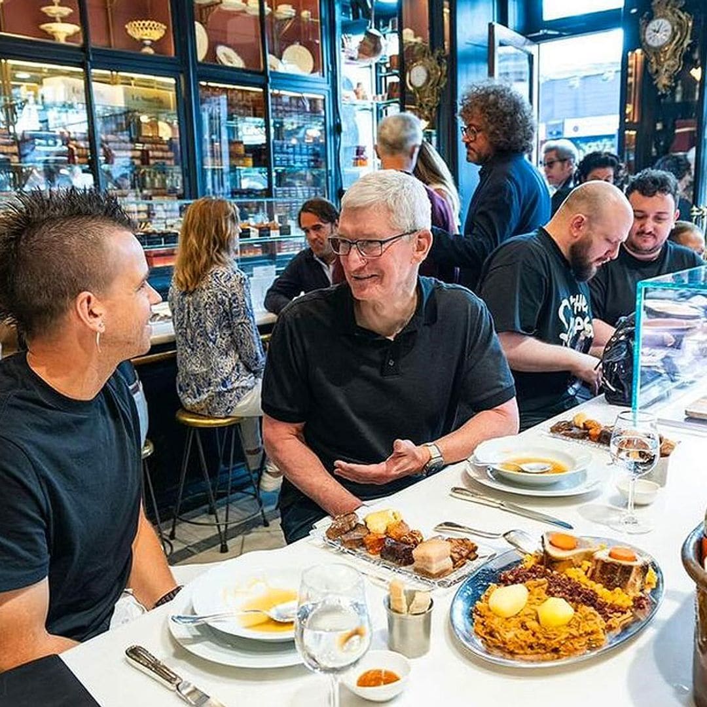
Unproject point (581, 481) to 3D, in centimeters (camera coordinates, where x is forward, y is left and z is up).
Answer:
(154, -48, -27)

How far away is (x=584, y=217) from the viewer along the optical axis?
2.52 metres

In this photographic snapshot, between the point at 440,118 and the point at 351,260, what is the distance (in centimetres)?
394

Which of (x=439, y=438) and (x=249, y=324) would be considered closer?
(x=439, y=438)

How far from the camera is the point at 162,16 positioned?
17.0 ft

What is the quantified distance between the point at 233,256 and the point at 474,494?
2.13m

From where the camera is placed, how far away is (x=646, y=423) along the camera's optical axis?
140 cm

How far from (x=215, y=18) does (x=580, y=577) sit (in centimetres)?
548

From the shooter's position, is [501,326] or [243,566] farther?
[501,326]

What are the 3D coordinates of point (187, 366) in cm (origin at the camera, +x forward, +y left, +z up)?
(320, 73, -6)

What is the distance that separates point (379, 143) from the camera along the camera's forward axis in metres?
3.43

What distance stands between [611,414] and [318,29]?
203 inches

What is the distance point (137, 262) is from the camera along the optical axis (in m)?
1.36

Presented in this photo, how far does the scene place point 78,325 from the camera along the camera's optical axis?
1.28m

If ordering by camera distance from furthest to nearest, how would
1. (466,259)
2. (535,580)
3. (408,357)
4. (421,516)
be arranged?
(466,259) > (408,357) > (421,516) > (535,580)

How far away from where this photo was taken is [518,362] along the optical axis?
2.44 meters

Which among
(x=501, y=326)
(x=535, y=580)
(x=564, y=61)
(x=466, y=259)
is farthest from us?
(x=564, y=61)

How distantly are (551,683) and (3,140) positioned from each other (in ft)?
15.6

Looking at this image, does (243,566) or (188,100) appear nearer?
(243,566)

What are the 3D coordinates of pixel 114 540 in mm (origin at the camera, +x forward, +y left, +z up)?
(1395, 456, -357)

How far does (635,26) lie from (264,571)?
16.3 feet

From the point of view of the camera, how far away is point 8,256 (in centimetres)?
126

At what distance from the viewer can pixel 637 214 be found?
300cm
